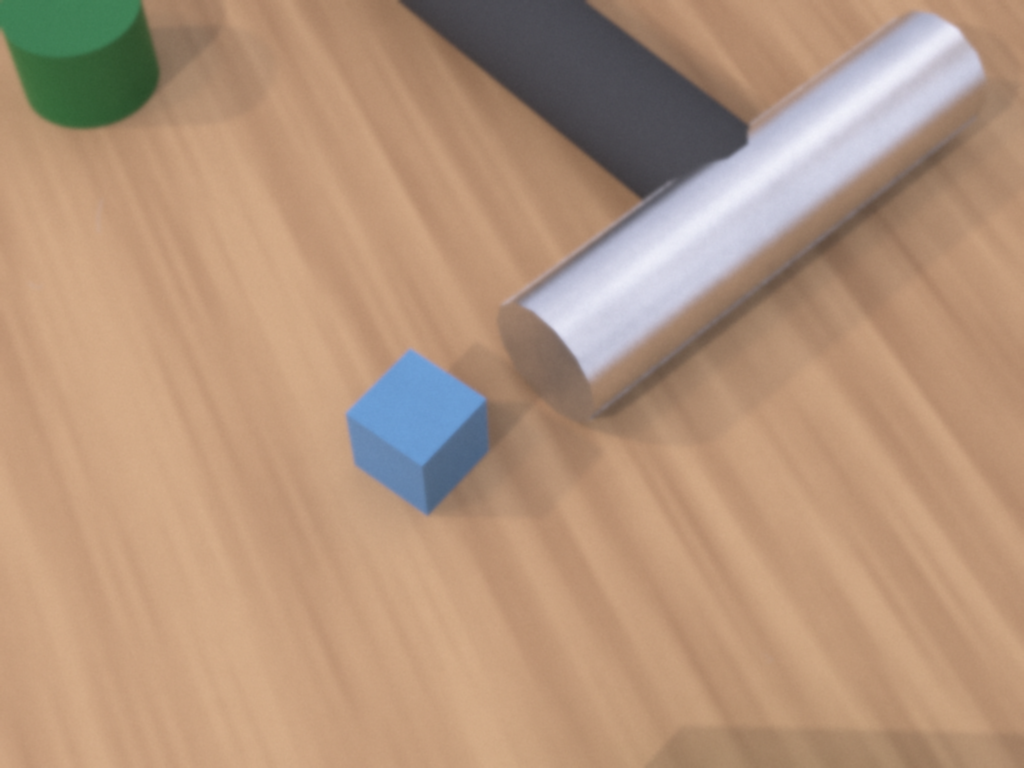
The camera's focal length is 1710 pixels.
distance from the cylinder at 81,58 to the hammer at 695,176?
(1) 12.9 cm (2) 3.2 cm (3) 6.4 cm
1

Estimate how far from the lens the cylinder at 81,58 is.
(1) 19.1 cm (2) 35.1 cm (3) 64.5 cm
2

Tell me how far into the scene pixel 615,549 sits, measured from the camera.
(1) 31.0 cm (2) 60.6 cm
1

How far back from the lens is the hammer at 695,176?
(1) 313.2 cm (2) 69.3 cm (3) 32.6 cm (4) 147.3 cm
3

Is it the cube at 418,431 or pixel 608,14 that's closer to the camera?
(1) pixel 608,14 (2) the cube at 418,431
2

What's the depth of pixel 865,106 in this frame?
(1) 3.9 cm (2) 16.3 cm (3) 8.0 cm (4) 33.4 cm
4

